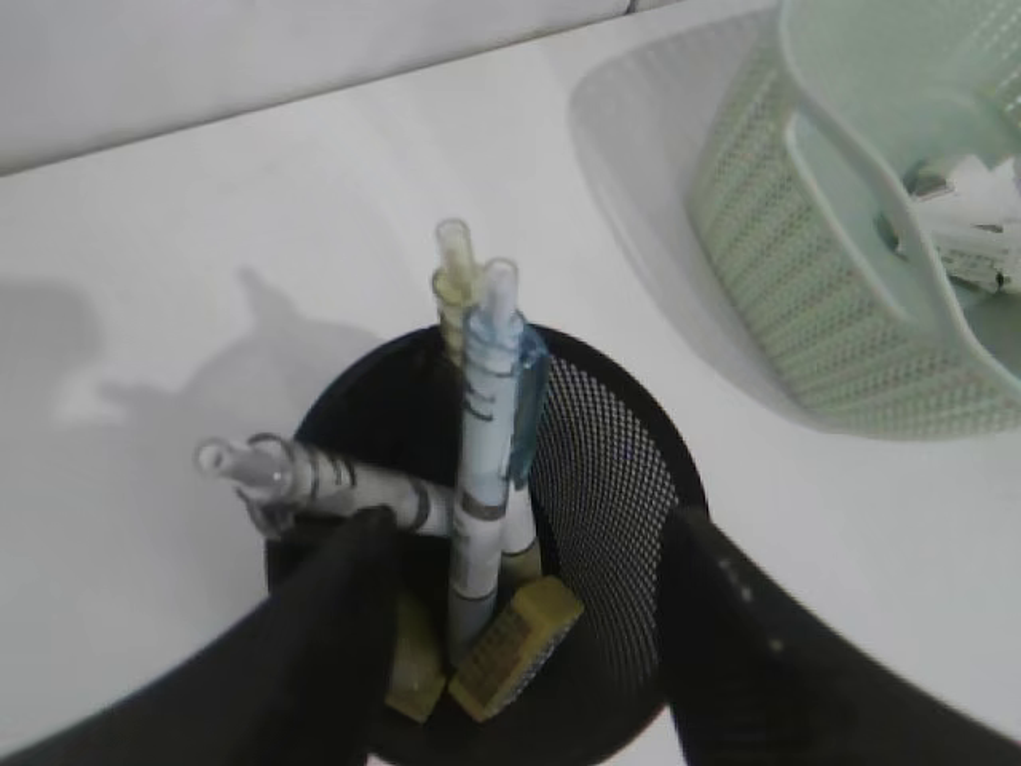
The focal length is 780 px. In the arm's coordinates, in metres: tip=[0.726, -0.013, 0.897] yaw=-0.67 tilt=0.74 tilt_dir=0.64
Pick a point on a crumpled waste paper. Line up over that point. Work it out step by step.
Crumpled waste paper: pixel (965, 216)
Where the gripper would land: (463, 599)
Gap right in the picture ~ 0.200 m
Gap up in the picture ~ 0.149 m
Picture right, in the arm's axes = (cos(yaw), sin(yaw)) = (cos(-0.67), sin(-0.67)) = (0.784, -0.621)
Picture up, in the arm's axes = (-sin(yaw), cos(yaw)) = (0.621, 0.784)
Move = gap right * picture right + gap up * picture up = 0.200 * (0.784, -0.621) + 0.149 * (0.621, 0.784) = (0.249, -0.007) m
Goal = tip + move = (0.726, -0.013) + (0.249, -0.007) = (0.975, -0.020) m
Length of the move = sqrt(0.249**2 + (-0.007)**2) = 0.249 m
Lined up already (within 0.02 m)? 0.249 >= 0.02, so no
